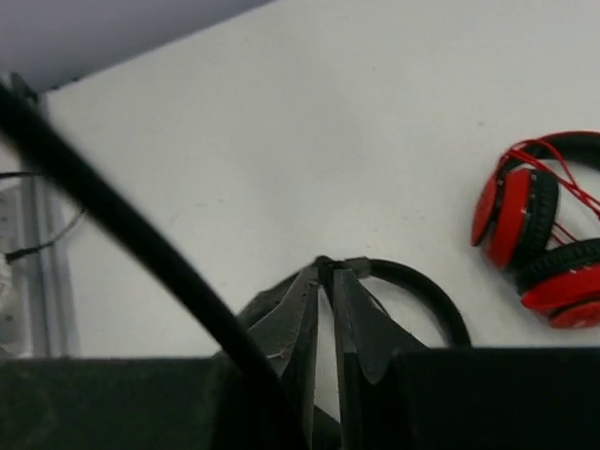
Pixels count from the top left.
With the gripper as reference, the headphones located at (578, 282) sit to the right.
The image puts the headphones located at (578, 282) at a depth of 12.7 inches.
